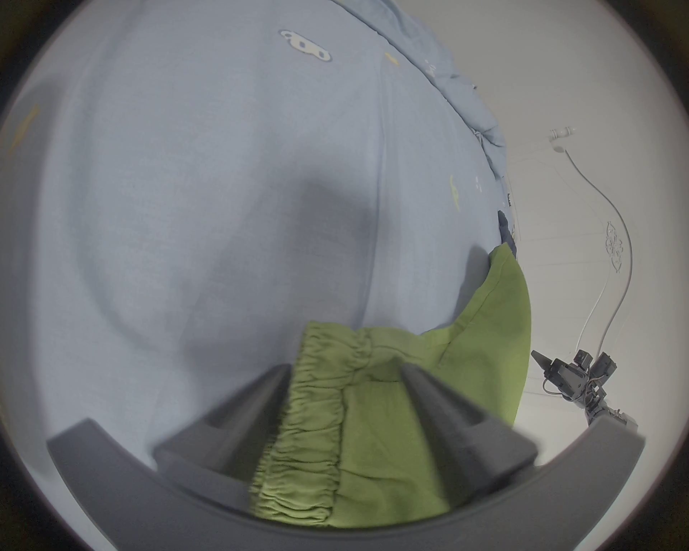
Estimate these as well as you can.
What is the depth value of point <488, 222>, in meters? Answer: 0.358 m.
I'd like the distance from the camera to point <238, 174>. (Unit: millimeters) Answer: 69 mm.
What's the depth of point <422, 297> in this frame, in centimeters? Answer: 14.9 cm.
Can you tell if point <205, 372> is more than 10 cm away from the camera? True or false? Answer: False.
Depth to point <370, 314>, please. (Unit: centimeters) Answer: 11.2 cm.
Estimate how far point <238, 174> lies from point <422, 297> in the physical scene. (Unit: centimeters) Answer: 15.2 cm.
